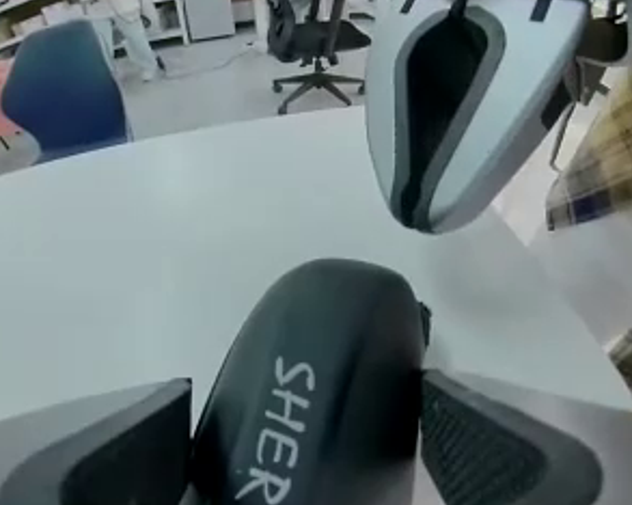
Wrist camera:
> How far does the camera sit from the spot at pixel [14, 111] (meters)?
about 0.796 meters
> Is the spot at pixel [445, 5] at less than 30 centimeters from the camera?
yep
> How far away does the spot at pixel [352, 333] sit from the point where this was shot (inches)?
about 4.2 inches
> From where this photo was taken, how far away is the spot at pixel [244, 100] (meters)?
about 2.243 meters
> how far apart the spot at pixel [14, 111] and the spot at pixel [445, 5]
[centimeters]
about 132.5 centimeters
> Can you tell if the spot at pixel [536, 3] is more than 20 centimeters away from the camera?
nope
